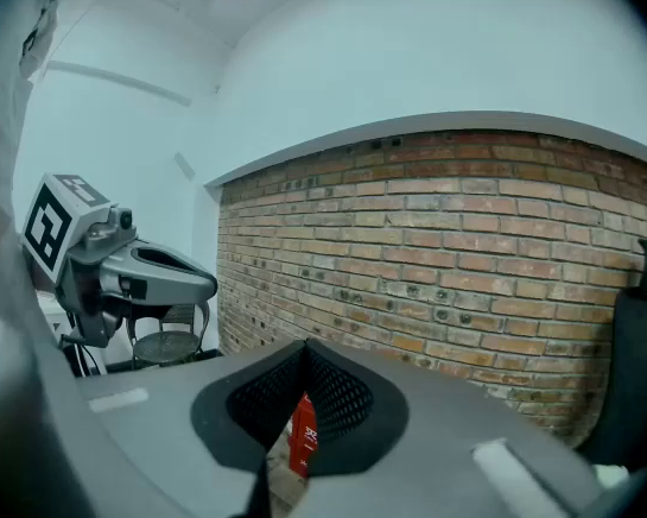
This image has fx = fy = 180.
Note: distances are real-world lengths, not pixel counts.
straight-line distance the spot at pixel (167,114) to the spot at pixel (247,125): 31.3 inches
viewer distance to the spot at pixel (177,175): 37.8 inches
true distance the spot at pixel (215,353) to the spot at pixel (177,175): 57.8 inches
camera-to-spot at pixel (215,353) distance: 50.9 inches
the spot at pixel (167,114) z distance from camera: 31.6 inches
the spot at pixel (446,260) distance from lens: 20.0 inches
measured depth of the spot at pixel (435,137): 19.3 inches
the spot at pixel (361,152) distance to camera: 25.1 inches
